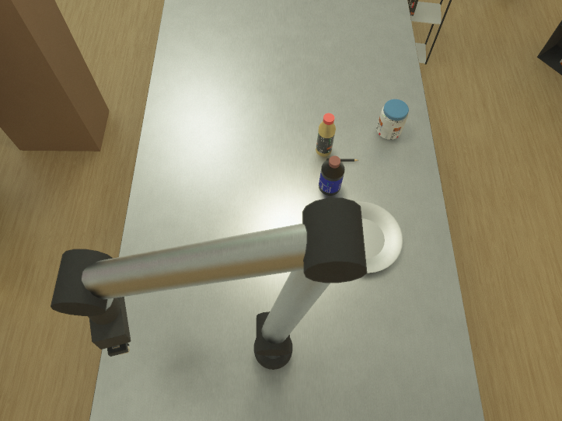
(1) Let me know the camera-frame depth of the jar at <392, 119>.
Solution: Approx. 1.28 m.
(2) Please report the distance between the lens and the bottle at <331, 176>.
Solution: Approx. 1.19 m.
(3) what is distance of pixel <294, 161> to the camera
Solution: Approx. 1.33 m.
